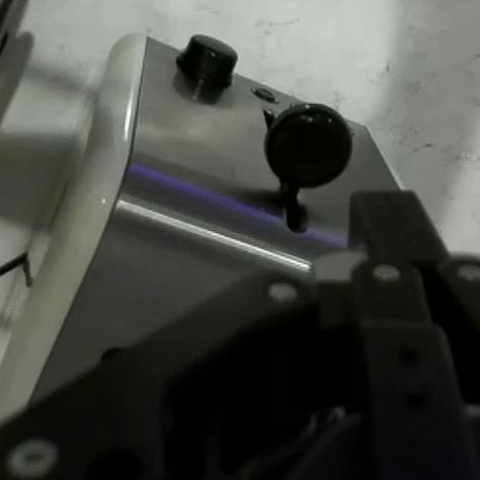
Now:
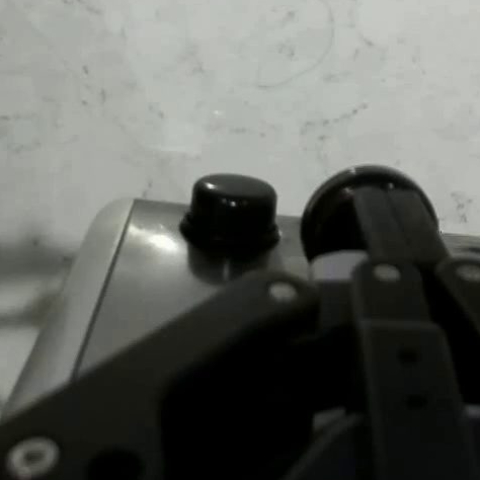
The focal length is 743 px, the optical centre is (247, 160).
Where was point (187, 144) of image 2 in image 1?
[180, 11]
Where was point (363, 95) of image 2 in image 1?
[299, 13]
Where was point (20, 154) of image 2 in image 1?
out of view
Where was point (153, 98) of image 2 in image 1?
out of view
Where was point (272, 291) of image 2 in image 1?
on the gripper
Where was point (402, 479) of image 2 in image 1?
on the gripper
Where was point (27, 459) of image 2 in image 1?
on the gripper
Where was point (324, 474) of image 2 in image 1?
on the gripper
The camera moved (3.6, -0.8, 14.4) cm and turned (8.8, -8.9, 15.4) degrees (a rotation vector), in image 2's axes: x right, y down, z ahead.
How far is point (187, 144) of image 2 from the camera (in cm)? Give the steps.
Same point in image 1: (180, 11)
Lens distortion: small
Without the rotation = (180, 11) rotated by (-8.8, 8.9, -15.4) degrees = (273, 134)
Parallax in x = 273 - 187 = 86 px
Pixels from centre = 273 - 247 = 26 px
Depth = (focal length · move right - pixels from centre · move ahead) / parallax = (743 · 3.6 - 26 · 14.4) / 86 = (2674.8 - 374.4) / 86 = 2300.4 / 86 = 26.7 cm
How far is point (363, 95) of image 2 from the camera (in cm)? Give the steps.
Same point in image 1: (299, 13)
Lens distortion: small
Without the rotation = (299, 13) rotated by (-8.8, 8.9, -15.4) degrees = (388, 102)
Parallax in x = 388 - 363 = 25 px
Pixels from centre = 388 - 247 = 141 px
Depth = (focal length · move right - pixels from centre · move ahead) / parallax = (743 · 3.6 - 141 · 14.4) / 25 = (2674.8 - 2030.4) / 25 = 644.4 / 25 = 25.8 cm
